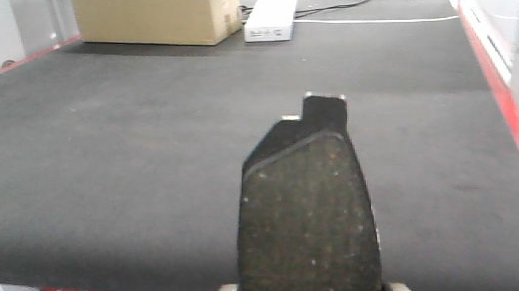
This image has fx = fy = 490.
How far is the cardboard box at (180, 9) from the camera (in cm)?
147.6
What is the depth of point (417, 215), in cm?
64.6
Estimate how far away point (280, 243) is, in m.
0.120
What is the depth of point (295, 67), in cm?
125.1
